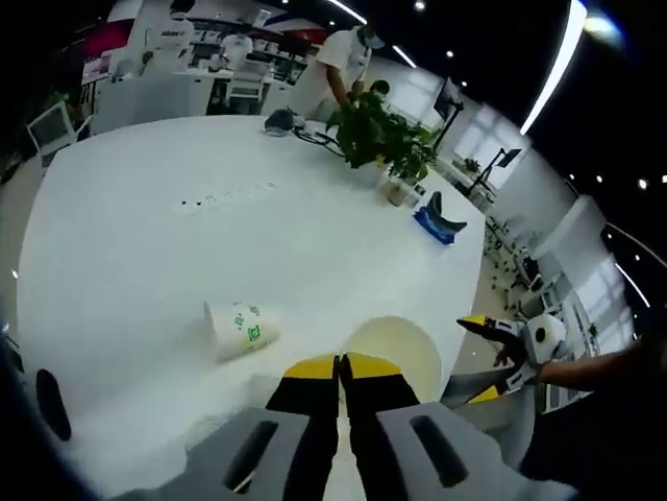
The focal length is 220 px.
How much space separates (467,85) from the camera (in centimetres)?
354.5

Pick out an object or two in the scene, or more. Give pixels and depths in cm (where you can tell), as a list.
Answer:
- white paper cup [401,348]
- potted plant [380,137]: 58.7 cm

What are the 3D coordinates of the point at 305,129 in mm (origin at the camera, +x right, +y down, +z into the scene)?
(-158, -580, 948)

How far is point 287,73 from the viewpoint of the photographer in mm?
2863

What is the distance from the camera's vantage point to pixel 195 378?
195mm

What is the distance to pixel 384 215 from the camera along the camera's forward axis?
67.4 centimetres

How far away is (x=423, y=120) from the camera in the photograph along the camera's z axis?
4460mm

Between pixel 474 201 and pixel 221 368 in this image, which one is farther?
pixel 474 201

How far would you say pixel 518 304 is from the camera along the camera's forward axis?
2480mm

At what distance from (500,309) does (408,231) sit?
256.7 cm

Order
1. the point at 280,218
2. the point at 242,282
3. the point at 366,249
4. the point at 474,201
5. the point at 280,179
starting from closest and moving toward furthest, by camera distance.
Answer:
the point at 242,282
the point at 280,218
the point at 366,249
the point at 280,179
the point at 474,201

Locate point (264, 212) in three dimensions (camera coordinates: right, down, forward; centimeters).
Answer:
(-16.0, -8.1, 45.1)

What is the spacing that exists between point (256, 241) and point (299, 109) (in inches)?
47.19

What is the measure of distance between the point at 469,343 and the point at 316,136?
200.6 centimetres

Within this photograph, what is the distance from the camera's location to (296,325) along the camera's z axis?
31.4cm

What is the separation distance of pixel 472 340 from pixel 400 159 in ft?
6.05

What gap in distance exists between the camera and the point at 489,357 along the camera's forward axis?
1.58 meters

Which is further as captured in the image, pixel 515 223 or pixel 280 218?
pixel 515 223
